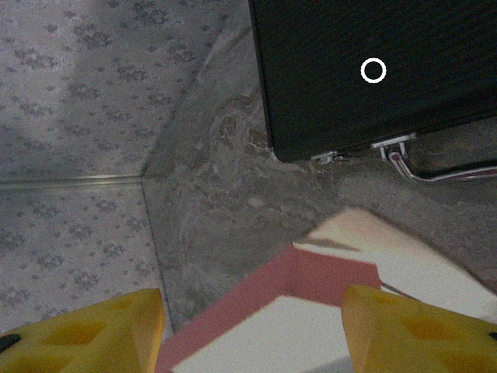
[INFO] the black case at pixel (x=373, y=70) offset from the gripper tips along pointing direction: 5.2in
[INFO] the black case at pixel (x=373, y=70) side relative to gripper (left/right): Right
